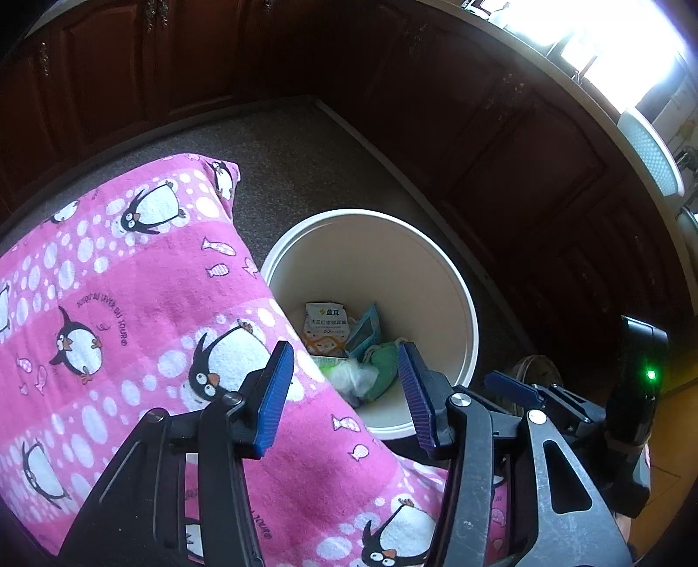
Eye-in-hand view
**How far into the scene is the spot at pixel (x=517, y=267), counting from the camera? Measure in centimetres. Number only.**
82.5

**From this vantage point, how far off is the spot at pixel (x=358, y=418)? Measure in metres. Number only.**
0.158

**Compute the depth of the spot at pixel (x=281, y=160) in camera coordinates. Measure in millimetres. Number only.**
970

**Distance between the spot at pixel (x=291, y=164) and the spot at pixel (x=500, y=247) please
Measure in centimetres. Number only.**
85.3

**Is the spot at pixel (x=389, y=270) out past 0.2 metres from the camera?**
Yep

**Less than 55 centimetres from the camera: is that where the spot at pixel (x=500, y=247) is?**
Nope

